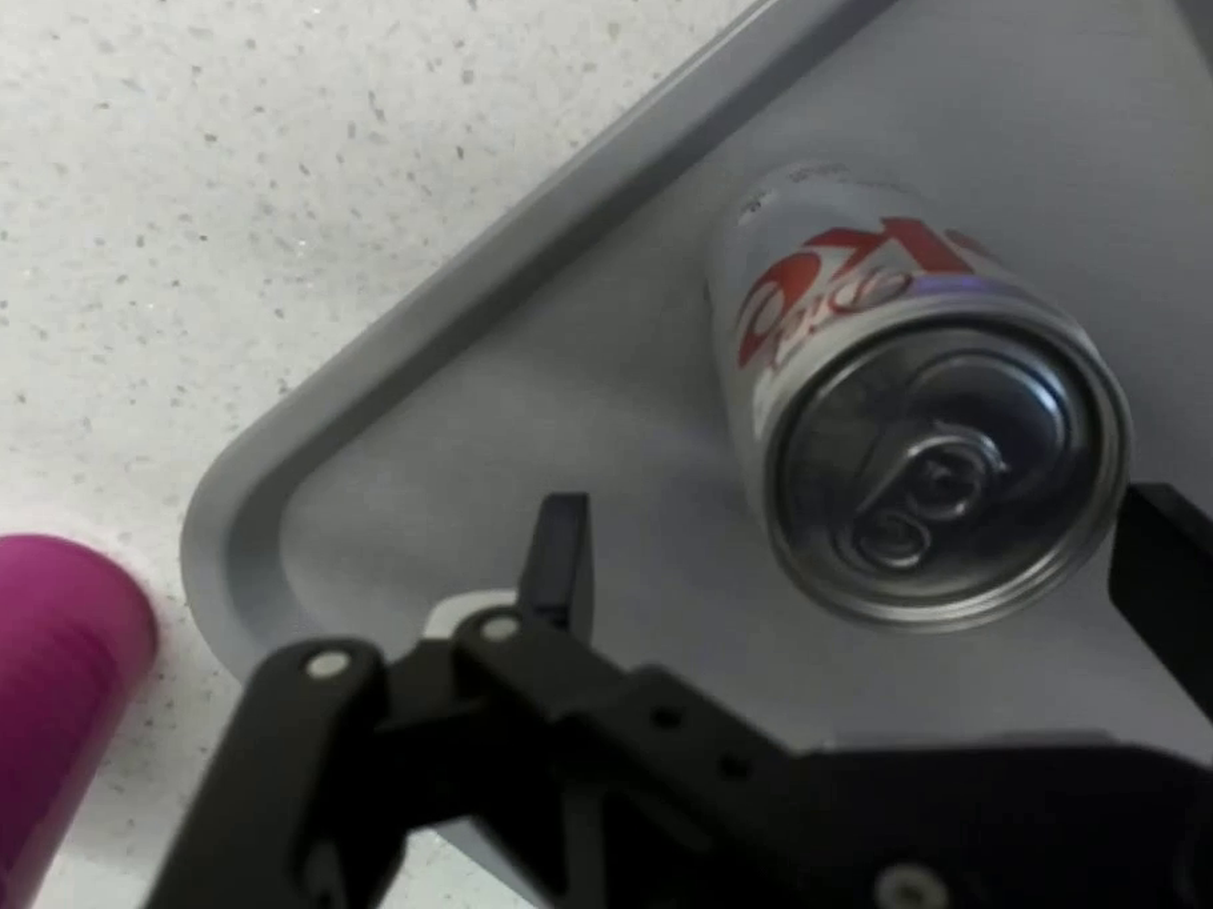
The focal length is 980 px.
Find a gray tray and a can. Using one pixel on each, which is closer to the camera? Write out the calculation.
Gray tray: at (1108, 93), depth ~ 23.0 cm
Can: at (924, 397), depth ~ 14.9 cm
Comparison: 14.9 < 23.0
Closer: can
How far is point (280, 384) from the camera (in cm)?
25.5
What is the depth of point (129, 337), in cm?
24.8
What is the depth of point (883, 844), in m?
0.075
